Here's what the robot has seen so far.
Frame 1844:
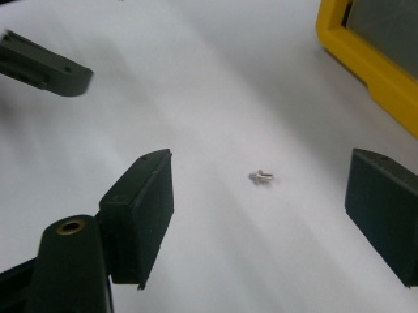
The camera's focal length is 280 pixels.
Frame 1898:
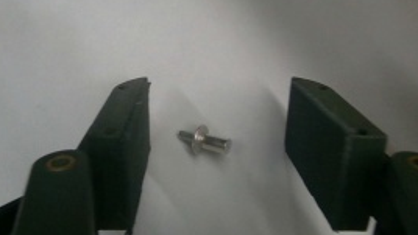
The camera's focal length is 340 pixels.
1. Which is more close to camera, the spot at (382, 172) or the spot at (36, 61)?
The spot at (382, 172)
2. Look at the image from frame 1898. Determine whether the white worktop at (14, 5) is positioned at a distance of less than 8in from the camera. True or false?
True
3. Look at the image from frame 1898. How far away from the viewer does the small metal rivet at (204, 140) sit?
4.2in
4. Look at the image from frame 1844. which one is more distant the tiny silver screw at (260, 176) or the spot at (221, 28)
The spot at (221, 28)
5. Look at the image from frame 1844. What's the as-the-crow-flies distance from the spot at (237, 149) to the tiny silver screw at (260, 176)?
1.2in
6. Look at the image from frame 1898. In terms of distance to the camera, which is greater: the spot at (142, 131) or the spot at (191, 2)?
The spot at (191, 2)
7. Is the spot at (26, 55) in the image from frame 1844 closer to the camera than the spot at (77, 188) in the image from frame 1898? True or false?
False
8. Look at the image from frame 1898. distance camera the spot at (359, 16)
5.0in
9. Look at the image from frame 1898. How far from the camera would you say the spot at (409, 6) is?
5.1in
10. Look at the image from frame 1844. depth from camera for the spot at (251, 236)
6.8in
